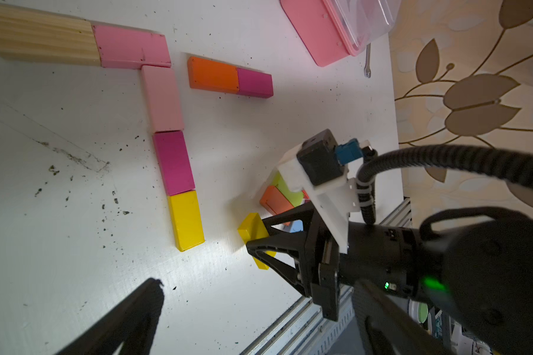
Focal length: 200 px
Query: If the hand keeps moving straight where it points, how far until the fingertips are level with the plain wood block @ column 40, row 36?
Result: 11.7 cm.
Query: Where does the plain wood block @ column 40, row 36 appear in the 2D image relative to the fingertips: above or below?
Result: In the 2D image, the plain wood block @ column 40, row 36 is above the fingertips.
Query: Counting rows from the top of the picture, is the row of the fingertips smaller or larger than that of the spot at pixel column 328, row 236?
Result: The row number is larger for the fingertips.
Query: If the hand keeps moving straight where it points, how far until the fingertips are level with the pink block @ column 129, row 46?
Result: 15.4 cm.
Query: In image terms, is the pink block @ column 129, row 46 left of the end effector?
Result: Yes.
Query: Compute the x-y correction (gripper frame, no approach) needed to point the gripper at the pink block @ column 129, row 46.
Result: In the end effector's frame, pointing the fingers straight at the pink block @ column 129, row 46 calls for a shift of 12.1 cm to the left and 10.7 cm up.
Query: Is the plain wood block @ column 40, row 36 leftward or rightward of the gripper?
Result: For the plain wood block @ column 40, row 36, it's left.
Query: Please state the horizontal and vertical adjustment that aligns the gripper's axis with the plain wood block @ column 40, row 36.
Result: You'd move 16.6 cm to the left and 10.9 cm up.
